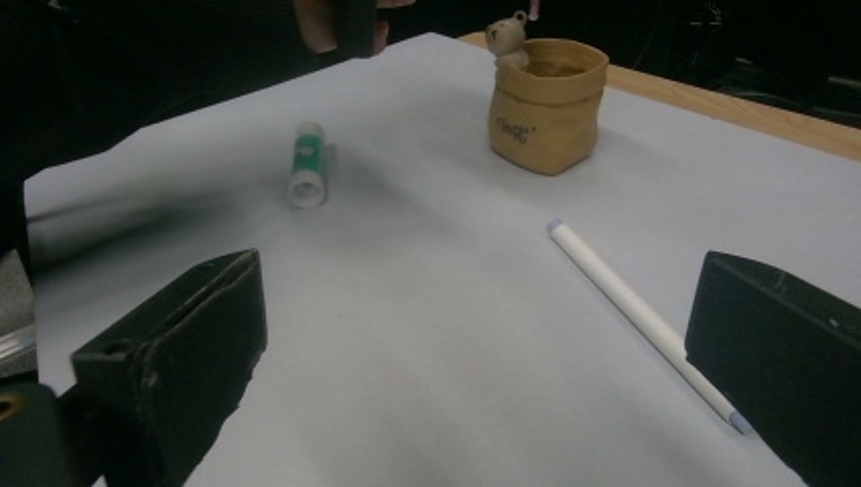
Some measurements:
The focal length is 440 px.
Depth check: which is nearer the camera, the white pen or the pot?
The white pen is nearer the lens.
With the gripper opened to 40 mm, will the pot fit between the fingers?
Nope
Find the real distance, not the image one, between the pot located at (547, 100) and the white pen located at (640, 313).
Just about 153 mm.
